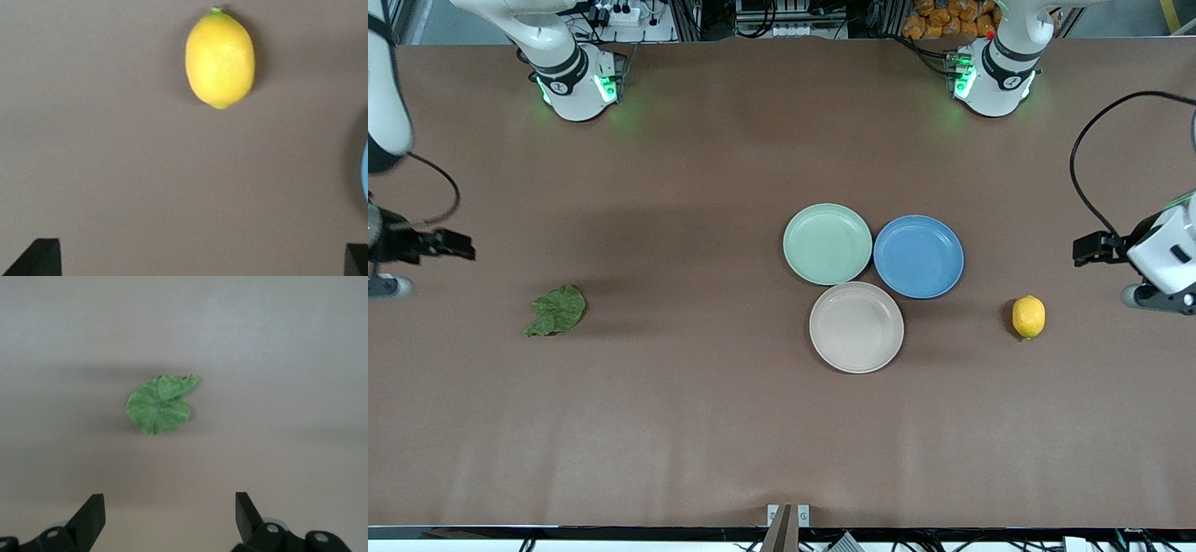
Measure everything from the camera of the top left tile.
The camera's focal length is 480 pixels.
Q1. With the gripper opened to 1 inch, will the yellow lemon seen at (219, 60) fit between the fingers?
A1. No.

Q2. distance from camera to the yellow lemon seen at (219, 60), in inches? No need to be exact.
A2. 16

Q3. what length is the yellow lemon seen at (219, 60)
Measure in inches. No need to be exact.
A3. 4

